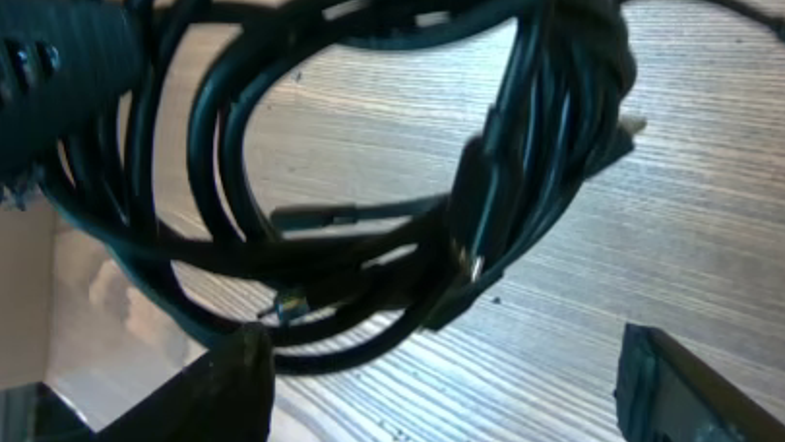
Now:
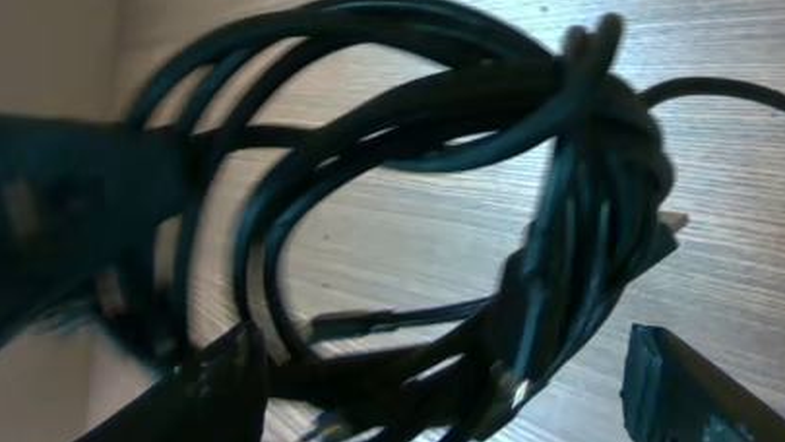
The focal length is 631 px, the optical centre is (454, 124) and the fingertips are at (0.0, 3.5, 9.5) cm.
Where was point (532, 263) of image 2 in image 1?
[493, 142]
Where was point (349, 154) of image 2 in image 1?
[311, 29]
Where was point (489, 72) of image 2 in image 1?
out of view
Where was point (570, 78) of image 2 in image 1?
out of view
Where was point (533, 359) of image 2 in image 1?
[488, 239]
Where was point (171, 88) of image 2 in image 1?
out of view
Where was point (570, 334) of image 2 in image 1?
[526, 225]
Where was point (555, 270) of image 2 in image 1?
[515, 152]
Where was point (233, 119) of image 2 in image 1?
out of view
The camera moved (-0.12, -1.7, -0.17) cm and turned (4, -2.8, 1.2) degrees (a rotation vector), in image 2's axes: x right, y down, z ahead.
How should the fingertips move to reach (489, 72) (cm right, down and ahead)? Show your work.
In image 1: out of view, so can't triangulate
Estimated depth: about 11.9 cm
Right of the camera = (x - centre x) * depth / focal length = (489 - 454) * 11.9 / 631 = 0.7 cm
Down from the camera = (y - centre y) * depth / focal length = (72 - 124) * 11.9 / 631 = -1.0 cm
Offset = (right, down, depth) - fingertips = (0.7, -1.0, 11.9) - (0.0, 3.5, 9.5) = (0.7, -4.5, 2.4) cm
Would the fingertips close on that exact spot? no
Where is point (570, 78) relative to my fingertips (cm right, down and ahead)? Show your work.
In image 1: out of view, so can't triangulate
Estimated depth: about 11.7 cm
Right of the camera = (x - centre x) * depth / focal length = (570 - 454) * 11.7 / 631 = 2.2 cm
Down from the camera = (y - centre y) * depth / focal length = (78 - 124) * 11.7 / 631 = -0.9 cm
Offset = (right, down, depth) - fingertips = (2.2, -0.9, 11.7) - (0.0, 3.5, 9.5) = (2.2, -4.4, 2.2) cm
Would the fingertips close on that exact spot? no
